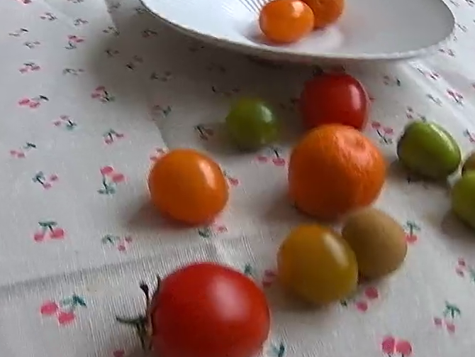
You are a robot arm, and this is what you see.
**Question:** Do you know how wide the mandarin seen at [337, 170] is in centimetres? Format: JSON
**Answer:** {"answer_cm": 4.2}

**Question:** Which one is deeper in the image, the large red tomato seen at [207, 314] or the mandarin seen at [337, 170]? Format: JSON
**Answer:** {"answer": "mandarin"}

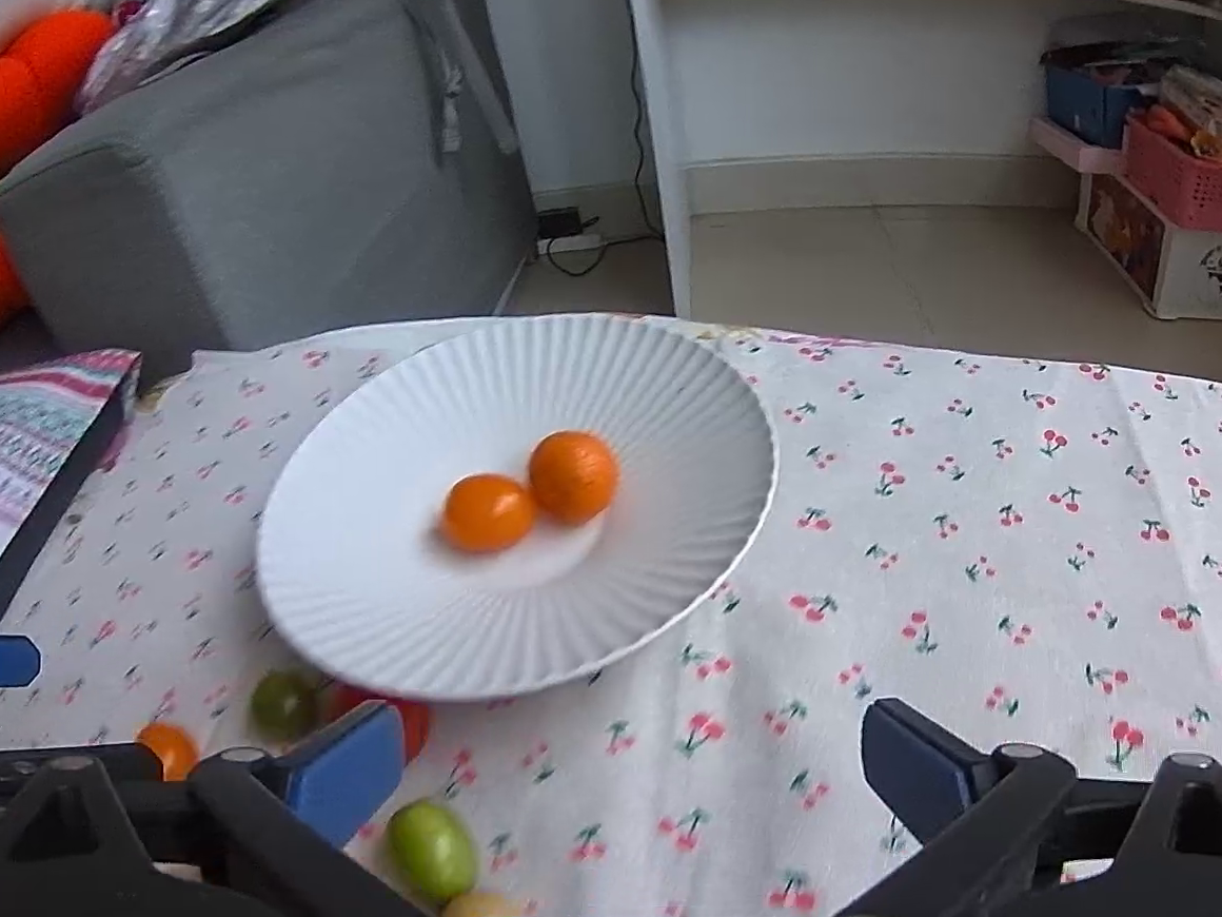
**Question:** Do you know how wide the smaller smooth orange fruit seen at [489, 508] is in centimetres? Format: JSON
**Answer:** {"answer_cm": 3.6}

